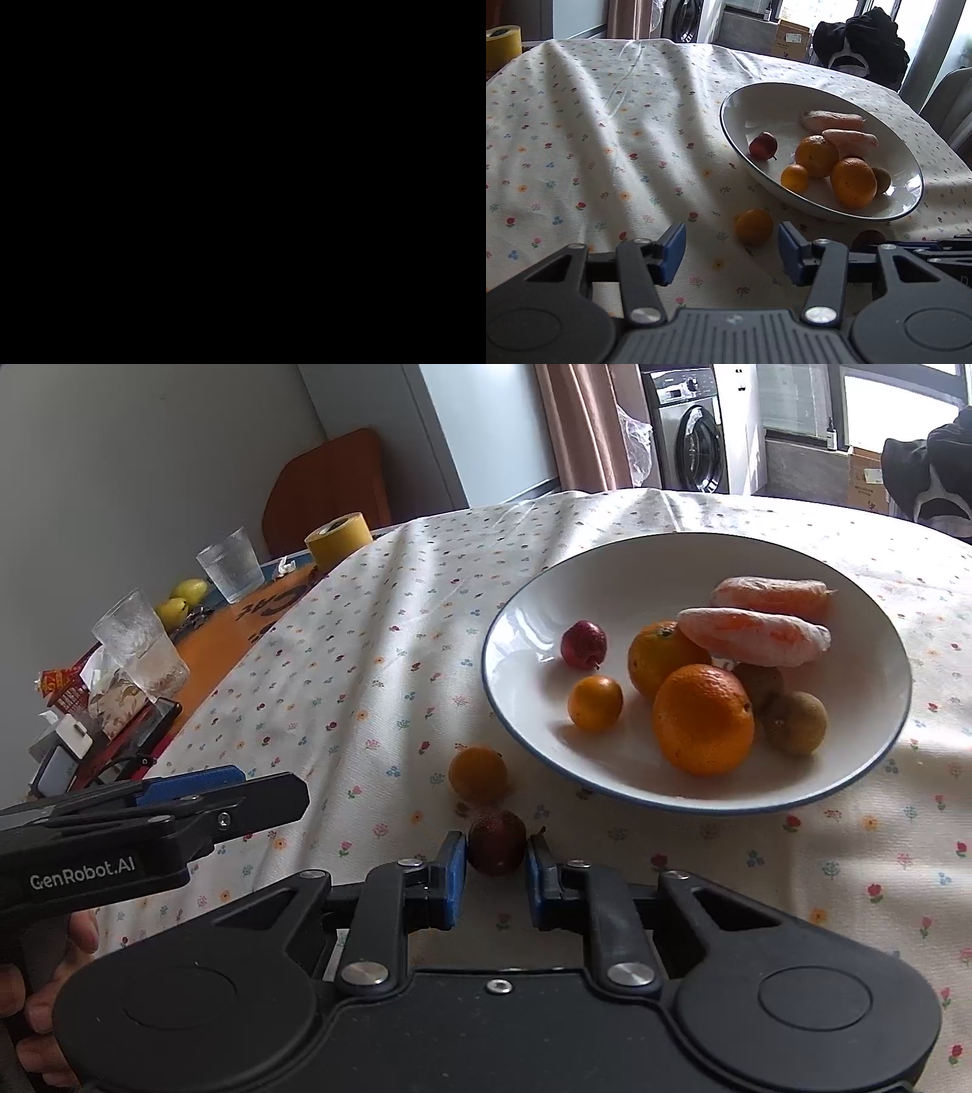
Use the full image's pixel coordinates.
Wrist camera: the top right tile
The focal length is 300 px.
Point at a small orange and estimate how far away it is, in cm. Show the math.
Location: (753, 227)
Edge pixels: (753, 208), (753, 248)
Span in pixels = 248 - 208 = 40 px
Actual span ~ 2.6 cm
Distance = focal length * actual span / span in pixels = 300 * 2.6 / 40 = 19.5 cm
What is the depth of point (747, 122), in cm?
28.8
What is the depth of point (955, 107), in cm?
97.6
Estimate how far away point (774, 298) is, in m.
0.17
